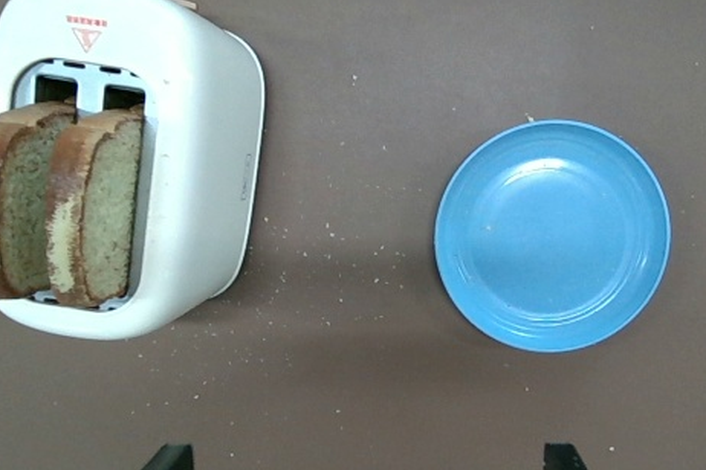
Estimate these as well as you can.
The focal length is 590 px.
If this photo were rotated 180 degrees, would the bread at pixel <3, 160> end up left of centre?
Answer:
no
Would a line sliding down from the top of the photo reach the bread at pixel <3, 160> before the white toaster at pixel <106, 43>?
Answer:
no
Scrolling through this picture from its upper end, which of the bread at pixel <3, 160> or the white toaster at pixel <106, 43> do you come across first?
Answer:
the white toaster
